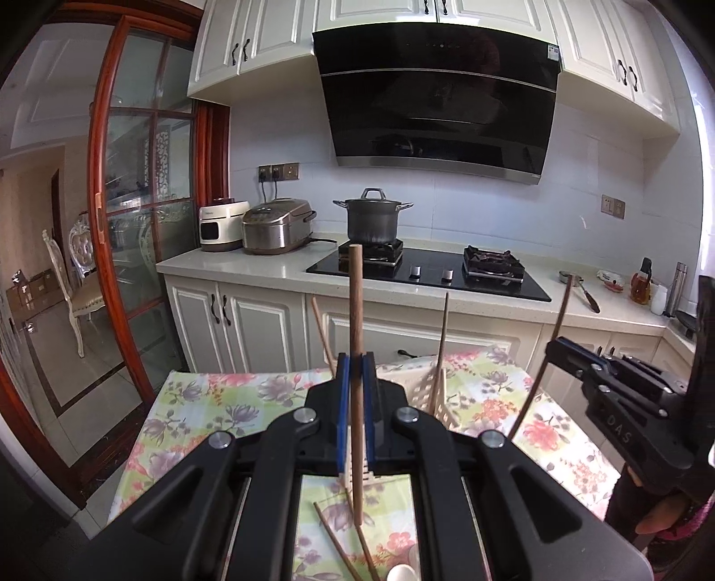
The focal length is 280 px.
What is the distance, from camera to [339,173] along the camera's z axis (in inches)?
49.43

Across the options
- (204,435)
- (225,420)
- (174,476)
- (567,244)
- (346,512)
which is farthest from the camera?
(567,244)

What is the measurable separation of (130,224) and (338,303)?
3.649 ft

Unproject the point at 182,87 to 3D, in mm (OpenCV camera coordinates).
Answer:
(-974, -1154, 976)

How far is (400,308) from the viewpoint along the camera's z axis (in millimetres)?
790

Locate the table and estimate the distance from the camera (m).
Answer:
(215, 393), 0.472 m

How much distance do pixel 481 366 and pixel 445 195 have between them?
0.856 m

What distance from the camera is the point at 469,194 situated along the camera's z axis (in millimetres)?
1123

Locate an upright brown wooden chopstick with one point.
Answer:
[356,340]

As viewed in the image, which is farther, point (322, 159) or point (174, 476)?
point (322, 159)

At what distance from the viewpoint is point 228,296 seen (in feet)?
3.179

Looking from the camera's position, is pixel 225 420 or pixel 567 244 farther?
pixel 567 244

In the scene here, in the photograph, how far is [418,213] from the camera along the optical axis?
48.24 inches

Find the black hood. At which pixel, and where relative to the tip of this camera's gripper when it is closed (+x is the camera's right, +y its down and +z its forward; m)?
(440,103), offset (0.317, -0.748, 0.686)

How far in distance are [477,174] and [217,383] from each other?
1.177 metres

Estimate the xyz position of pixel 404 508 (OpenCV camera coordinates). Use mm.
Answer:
(64, 284, 280)

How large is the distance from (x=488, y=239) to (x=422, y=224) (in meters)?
0.326

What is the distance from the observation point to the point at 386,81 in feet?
2.617

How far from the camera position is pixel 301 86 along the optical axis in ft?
3.493

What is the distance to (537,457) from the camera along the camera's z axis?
0.326 meters
